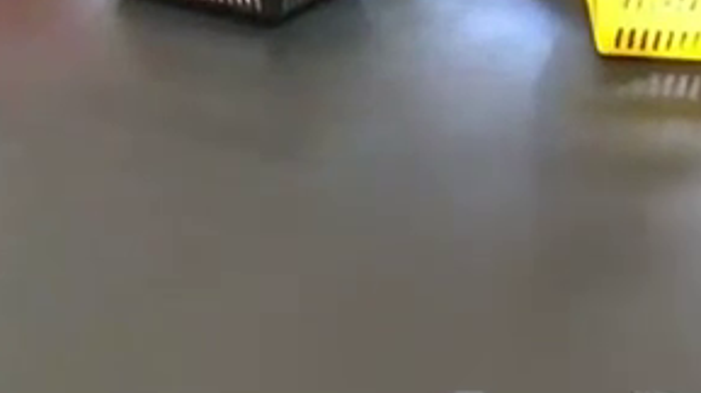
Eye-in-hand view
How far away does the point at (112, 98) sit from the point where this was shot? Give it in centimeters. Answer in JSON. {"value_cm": 41.4}
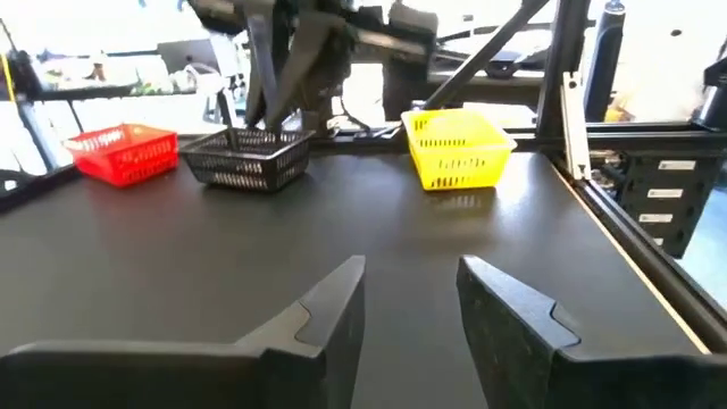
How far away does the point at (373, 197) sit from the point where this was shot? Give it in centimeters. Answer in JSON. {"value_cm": 45.0}
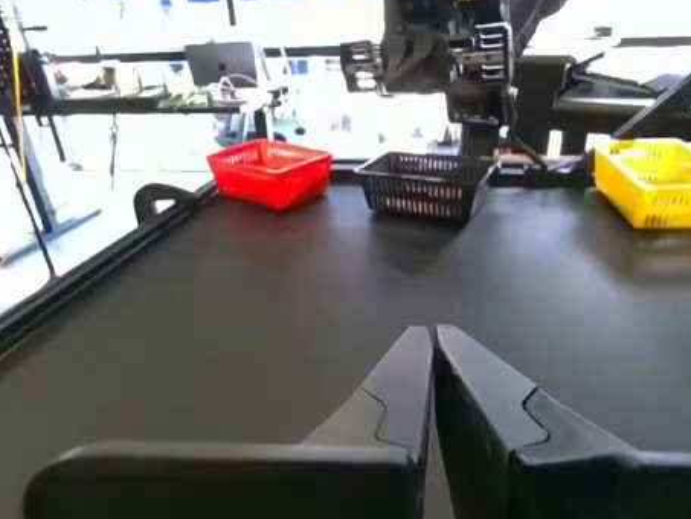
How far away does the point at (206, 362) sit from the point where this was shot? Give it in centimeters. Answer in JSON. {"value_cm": 37.8}
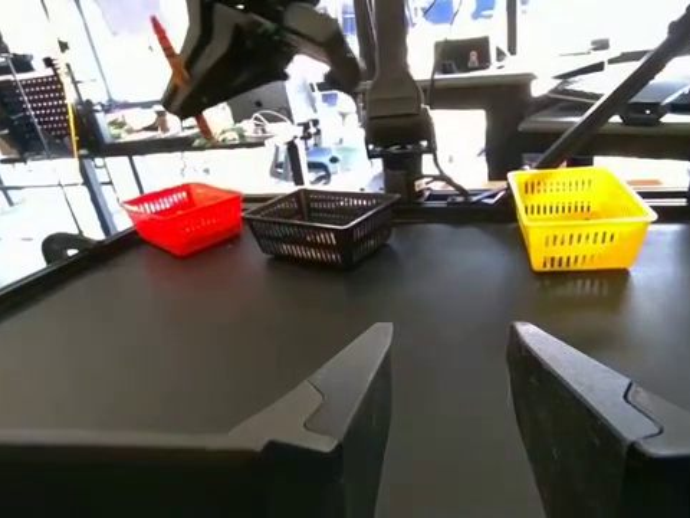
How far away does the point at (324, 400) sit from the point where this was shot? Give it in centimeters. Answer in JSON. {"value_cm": 6.9}
